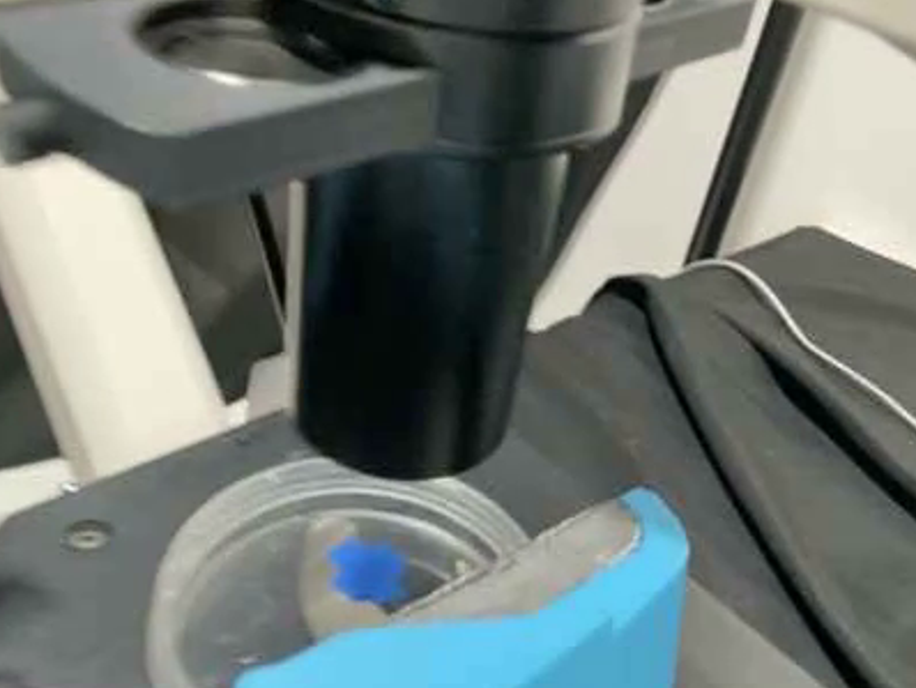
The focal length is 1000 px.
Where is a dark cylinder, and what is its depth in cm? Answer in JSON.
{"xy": [422, 245], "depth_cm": 16.7}
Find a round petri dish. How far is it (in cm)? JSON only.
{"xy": [309, 551], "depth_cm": 26.5}
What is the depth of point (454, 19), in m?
0.14
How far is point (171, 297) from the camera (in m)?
0.33
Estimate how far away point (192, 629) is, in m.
0.24
